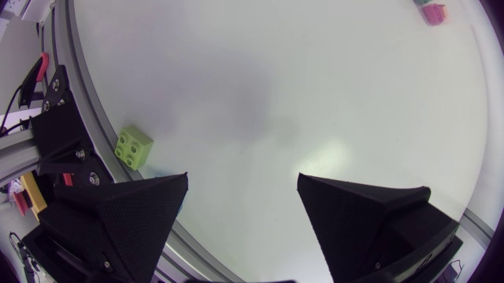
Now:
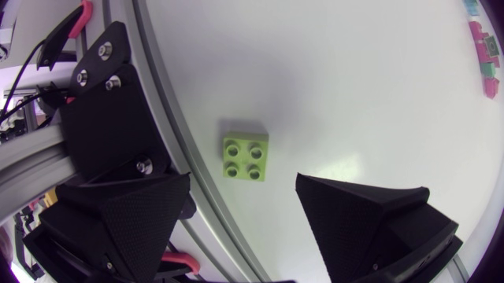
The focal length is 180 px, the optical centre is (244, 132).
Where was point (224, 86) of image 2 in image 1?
[126, 90]
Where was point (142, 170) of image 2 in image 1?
[79, 156]
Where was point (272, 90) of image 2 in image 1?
[154, 82]
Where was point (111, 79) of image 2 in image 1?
[60, 101]
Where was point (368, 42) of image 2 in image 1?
[227, 15]
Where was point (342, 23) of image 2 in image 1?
[199, 11]
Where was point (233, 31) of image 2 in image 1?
[127, 50]
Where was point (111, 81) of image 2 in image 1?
[60, 103]
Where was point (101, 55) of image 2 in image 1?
[54, 88]
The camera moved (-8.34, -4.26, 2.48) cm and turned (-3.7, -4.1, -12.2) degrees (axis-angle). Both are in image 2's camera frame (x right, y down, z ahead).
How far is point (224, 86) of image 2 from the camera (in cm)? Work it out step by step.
Match in image 1: (126, 90)
Lens distortion: too large to triangulate
Depth ≈ 13.3 cm
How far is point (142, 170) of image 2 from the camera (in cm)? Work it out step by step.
Match in image 1: (79, 156)
Lens distortion: too large to triangulate
Depth ≈ 10.1 cm
